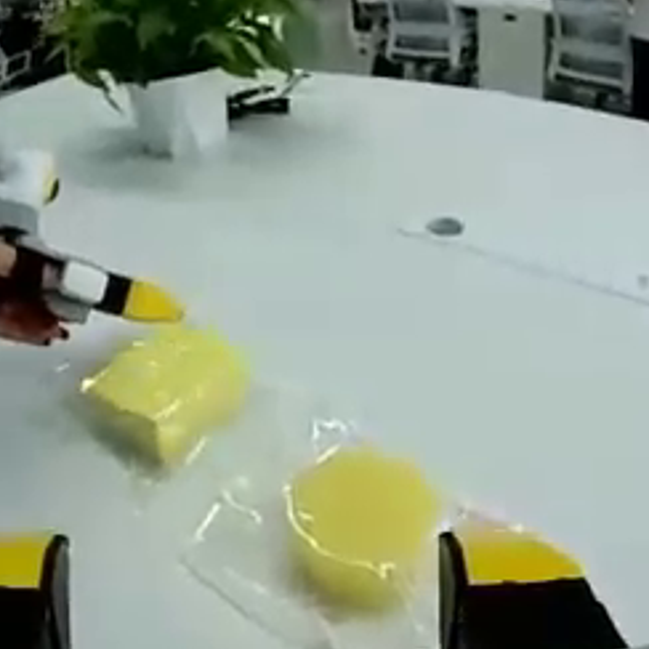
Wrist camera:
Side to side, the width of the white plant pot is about 13.8 centimeters.
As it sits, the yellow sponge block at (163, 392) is 4.1 centimeters tall.
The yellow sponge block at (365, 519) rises 4.2 centimeters from the tabletop.
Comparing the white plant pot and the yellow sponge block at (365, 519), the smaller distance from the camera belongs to the yellow sponge block.
